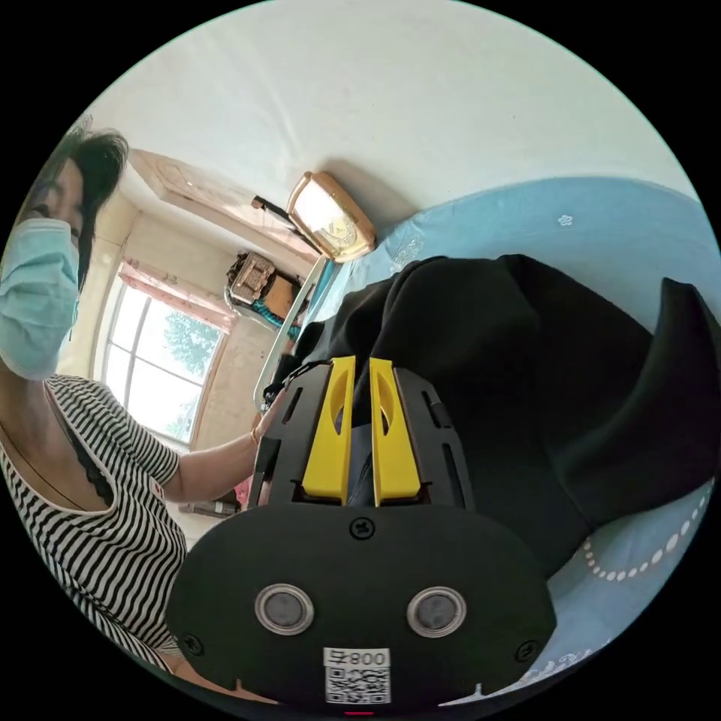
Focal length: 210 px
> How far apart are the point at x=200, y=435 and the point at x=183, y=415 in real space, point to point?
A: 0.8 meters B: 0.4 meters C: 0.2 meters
B
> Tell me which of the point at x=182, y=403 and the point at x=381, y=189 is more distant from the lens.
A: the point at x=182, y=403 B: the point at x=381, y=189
A
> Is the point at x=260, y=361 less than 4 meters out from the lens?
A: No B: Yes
B
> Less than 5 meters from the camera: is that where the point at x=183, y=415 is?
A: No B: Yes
B
